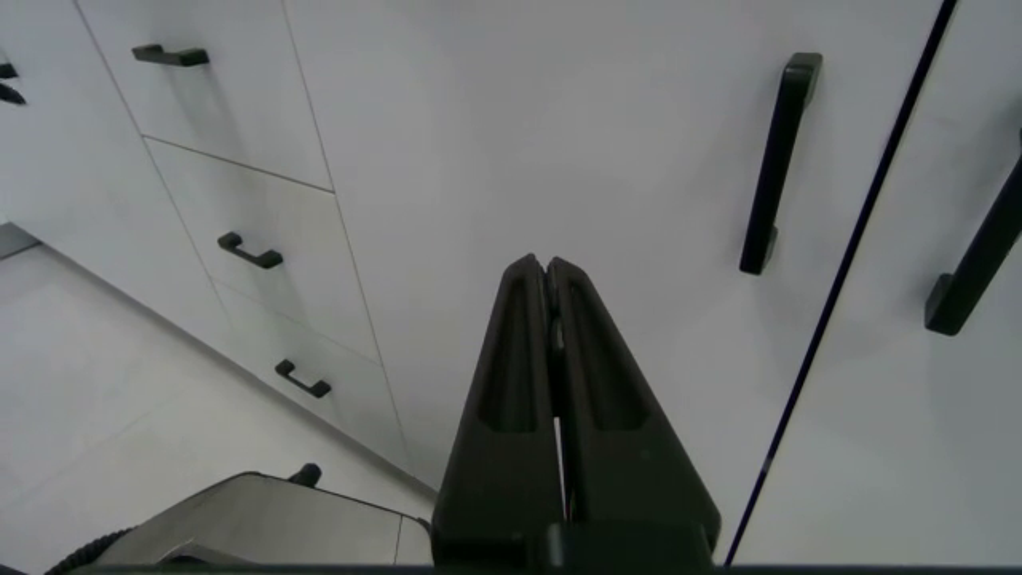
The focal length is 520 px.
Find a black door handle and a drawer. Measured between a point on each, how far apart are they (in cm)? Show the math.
Black door handle: pixel (800, 74), depth ≈ 20.1 cm
Drawer: pixel (281, 214), depth ≈ 54.7 cm
Difference in the image plane ≈ 35.2 cm
Depth difference = 54.7 − 20.1 = 34.6 cm
Straight-line distance = √(difference in the image plane² + depth difference²) = √(35.2² + 34.6²) = 49.4 cm
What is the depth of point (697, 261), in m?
0.30
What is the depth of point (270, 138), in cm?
48.2
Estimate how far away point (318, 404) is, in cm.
80.2
